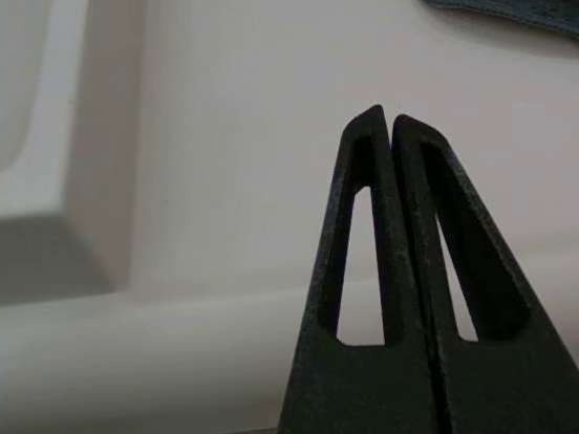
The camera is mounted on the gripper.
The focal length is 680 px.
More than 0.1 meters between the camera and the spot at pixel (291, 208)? yes
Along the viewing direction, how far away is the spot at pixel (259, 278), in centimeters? 25.5 centimeters
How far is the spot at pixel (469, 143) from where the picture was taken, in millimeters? 274 millimeters
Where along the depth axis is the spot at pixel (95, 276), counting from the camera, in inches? 9.7 inches
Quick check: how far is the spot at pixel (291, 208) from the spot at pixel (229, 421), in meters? 0.084 meters
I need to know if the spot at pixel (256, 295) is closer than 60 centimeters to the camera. yes
